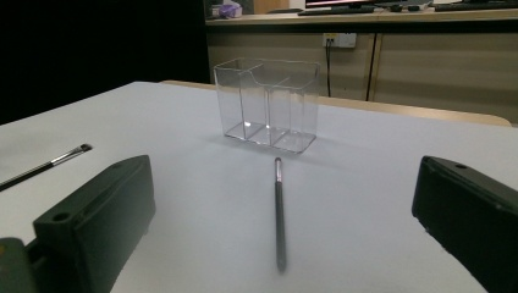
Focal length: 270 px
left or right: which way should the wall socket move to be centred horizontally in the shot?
left

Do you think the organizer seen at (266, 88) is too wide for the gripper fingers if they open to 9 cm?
yes

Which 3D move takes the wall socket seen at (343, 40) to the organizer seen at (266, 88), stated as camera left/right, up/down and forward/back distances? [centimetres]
left: 44.3, then down: 49.0, then back: 109.1

